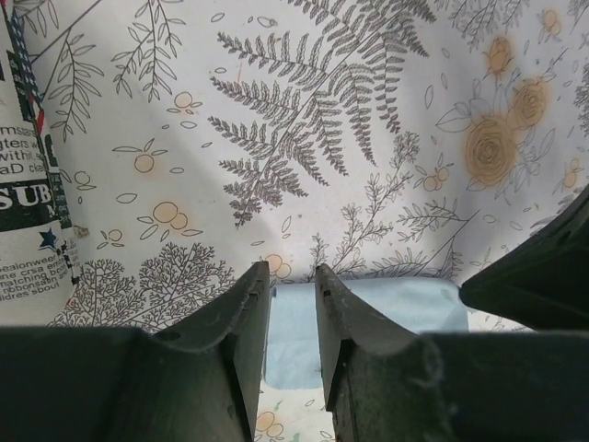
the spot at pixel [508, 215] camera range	23.8 cm
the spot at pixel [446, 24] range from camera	19.9 cm
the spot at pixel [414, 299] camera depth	22.5 cm
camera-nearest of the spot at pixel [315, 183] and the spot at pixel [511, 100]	the spot at pixel [315, 183]
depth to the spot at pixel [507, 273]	18.6 cm
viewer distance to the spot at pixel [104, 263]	16.5 cm
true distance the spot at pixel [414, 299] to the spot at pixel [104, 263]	17.6 cm
